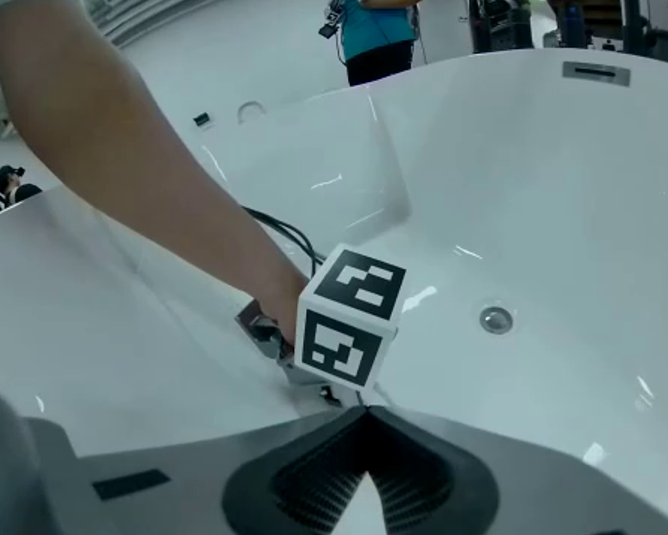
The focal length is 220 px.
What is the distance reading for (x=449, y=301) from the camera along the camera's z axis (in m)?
0.43

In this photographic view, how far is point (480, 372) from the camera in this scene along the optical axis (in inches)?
11.60

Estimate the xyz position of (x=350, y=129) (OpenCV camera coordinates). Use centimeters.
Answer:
(4.3, -46.9, 71.7)

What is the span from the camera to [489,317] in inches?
14.25

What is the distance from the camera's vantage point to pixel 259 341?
22.0 centimetres

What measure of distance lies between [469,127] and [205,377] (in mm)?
804

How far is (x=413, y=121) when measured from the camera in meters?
0.57

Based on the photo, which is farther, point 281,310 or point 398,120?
point 398,120

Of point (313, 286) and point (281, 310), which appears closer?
point (313, 286)

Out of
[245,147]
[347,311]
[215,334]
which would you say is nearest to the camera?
[347,311]

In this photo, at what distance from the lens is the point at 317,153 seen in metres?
0.72

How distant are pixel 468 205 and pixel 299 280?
464mm

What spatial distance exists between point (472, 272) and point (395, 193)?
1.312 feet

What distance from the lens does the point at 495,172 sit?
376mm

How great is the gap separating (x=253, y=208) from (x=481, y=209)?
0.65 m

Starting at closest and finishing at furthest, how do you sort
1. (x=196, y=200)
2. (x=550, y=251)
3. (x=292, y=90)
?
(x=196, y=200) → (x=550, y=251) → (x=292, y=90)

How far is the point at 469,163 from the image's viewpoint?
1.417ft

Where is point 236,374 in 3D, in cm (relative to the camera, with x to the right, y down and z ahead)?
(-21.9, 22.7, 45.4)

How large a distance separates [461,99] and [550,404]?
61.1 centimetres

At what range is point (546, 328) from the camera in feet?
0.95

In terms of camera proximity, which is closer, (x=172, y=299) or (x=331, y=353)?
(x=331, y=353)

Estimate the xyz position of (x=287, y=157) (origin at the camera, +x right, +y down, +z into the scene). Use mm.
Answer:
(-153, -350, 703)

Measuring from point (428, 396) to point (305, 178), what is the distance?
2.274 feet
